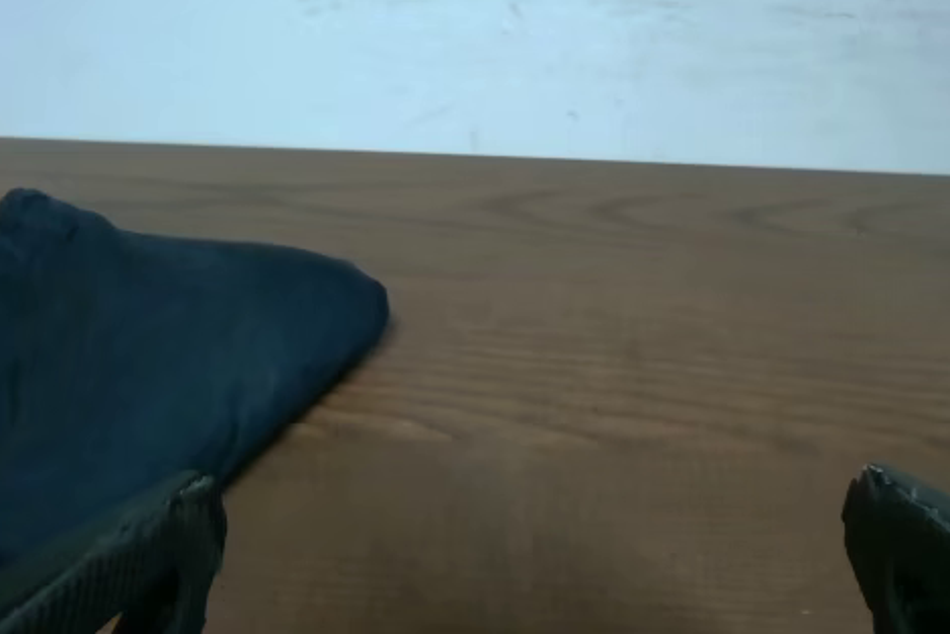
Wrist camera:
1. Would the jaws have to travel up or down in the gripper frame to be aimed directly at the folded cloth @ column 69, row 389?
Down.
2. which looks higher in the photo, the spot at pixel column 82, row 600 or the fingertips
The fingertips.
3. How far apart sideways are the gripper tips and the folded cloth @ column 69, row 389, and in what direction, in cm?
Left: 21.1cm.
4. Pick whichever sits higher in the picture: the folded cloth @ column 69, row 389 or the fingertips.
The folded cloth @ column 69, row 389.
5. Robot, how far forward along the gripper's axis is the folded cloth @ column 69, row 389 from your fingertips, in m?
0.170m.
